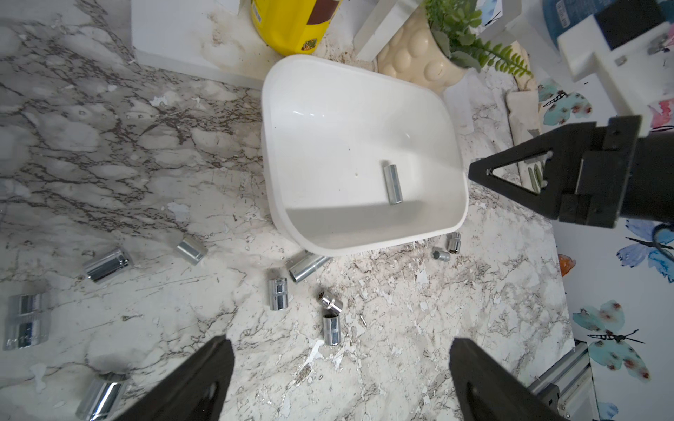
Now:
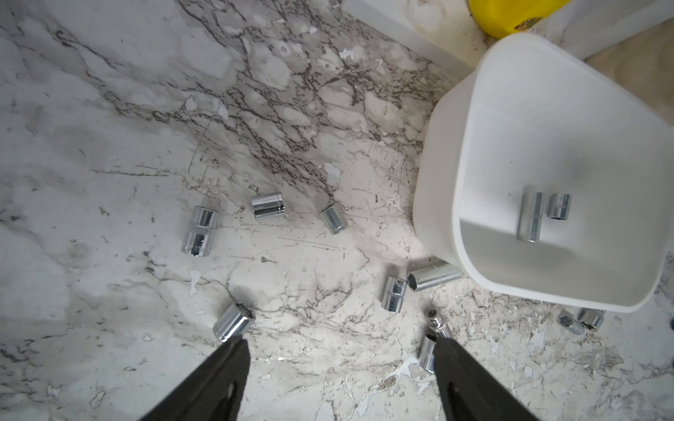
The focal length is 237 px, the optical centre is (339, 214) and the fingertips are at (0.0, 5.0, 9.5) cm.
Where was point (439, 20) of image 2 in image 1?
[239, 55]
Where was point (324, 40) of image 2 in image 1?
[128, 94]
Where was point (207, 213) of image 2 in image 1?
[29, 298]
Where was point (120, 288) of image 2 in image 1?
out of view
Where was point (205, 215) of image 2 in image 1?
[27, 301]
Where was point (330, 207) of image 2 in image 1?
[182, 242]
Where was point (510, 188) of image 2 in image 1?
[356, 169]
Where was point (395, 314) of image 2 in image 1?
[289, 310]
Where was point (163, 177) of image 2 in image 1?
out of view
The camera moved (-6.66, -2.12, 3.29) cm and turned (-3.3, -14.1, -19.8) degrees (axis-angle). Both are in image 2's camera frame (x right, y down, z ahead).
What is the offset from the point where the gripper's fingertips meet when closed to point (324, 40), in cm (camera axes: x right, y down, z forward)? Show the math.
Match in image 1: (128, 94)
Lens distortion: small
With the camera's turn undone = (128, 94) rotated by (3.3, 14.1, 19.8) degrees = (255, 46)
Parallax in x = 255 - 324 = -69 px
Pixels from centre = 255 - 339 = -84 px
Depth = (focal length * move right - pixels from centre * move ahead) / parallax = (237 * (-6.66) - (-84) * 3.29) / (-69) = (-1578.42 - (-276.36)) / (-69) = -1302.06 / (-69) = 18.9 cm
Right of the camera: about -1.2 cm
Down from the camera: about -13.1 cm
From the fingertips = (right, down, depth) - fingertips = (-1.2, -13.1, 18.9) - (0.0, 5.0, 9.5) = (-1.2, -18.1, 9.4) cm
Would the fingertips close on that exact spot? no
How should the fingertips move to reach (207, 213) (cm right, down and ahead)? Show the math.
Match in image 1: (29, 298)
Lens distortion: small
With the camera's turn undone = (29, 298) rotated by (3.3, 14.1, 19.8) degrees = (146, 191)
Parallax in x = 146 - 207 = -61 px
Pixels from centre = 146 - 339 = -193 px
Depth = (focal length * move right - pixels from centre * move ahead) / parallax = (237 * (-6.66) - (-193) * 3.29) / (-61) = (-1578.42 - (-634.97)) / (-61) = -943.45 / (-61) = 15.5 cm
Right of the camera = (x - centre x) * depth / focal length = (207 - 339) * 15.5 / 237 = -8.6 cm
Down from the camera = (y - centre y) * depth / focal length = (213 - 214) * 15.5 / 237 = -0.1 cm
From the fingertips = (right, down, depth) - fingertips = (-8.6, -0.1, 15.5) - (0.0, 5.0, 9.5) = (-8.6, -5.1, 6.0) cm
Would the fingertips close on that exact spot? no
